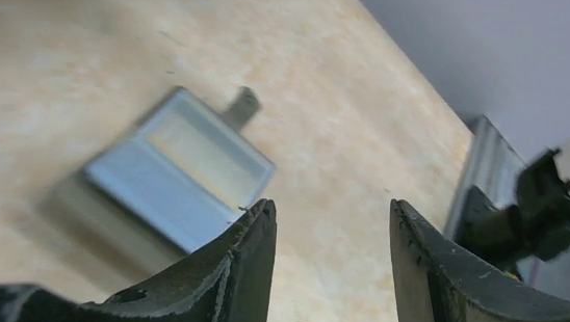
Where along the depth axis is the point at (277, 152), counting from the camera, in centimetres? 40.5 cm
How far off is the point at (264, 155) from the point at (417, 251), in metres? 0.302 m
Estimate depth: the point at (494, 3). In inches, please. 25.8 in
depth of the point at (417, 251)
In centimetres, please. 9.7 cm
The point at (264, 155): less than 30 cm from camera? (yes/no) No
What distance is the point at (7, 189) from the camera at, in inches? 10.4 in
